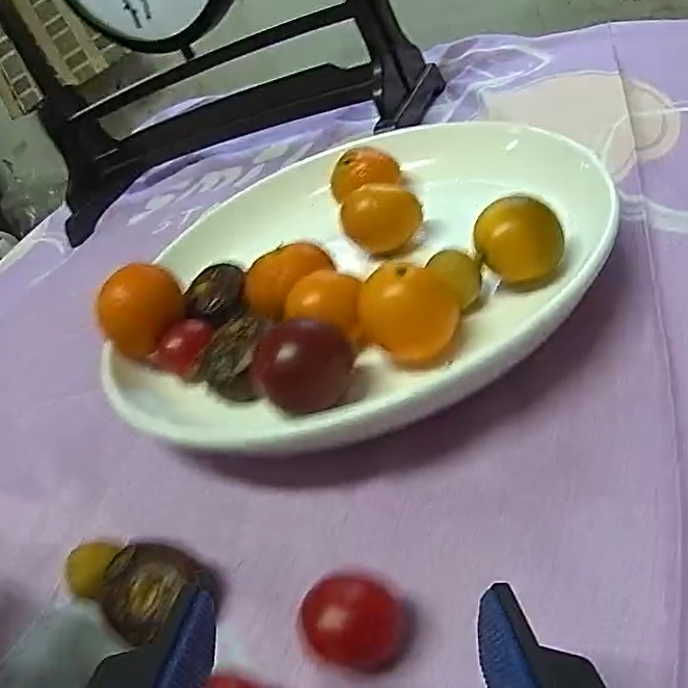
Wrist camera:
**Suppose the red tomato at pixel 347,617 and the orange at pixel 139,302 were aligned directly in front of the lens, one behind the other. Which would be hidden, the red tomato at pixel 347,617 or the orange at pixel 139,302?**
The orange

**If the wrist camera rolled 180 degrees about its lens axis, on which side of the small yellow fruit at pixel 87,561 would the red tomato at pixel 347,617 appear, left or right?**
Left

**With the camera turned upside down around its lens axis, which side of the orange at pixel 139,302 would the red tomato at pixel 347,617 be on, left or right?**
Left

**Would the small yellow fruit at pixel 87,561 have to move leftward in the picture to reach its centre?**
No

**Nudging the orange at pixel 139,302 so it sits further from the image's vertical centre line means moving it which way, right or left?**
Left

